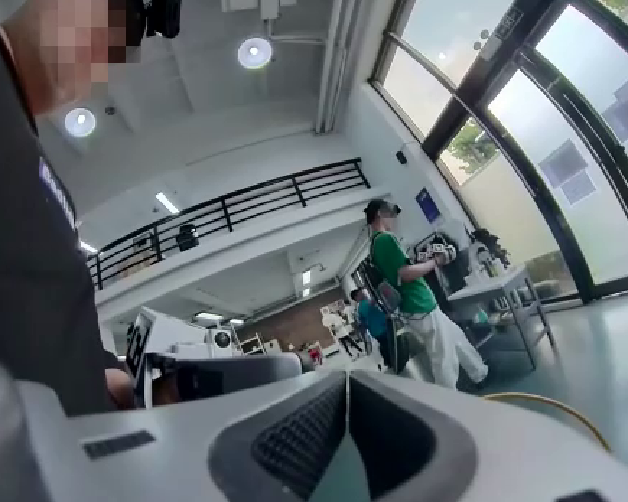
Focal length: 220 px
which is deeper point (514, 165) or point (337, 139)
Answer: point (337, 139)
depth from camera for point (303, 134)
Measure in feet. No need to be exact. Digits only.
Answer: 14
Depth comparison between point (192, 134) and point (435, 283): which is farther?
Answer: point (192, 134)
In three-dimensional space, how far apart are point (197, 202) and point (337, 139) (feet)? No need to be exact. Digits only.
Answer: 10
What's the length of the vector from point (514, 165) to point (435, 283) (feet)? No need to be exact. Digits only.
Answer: 5
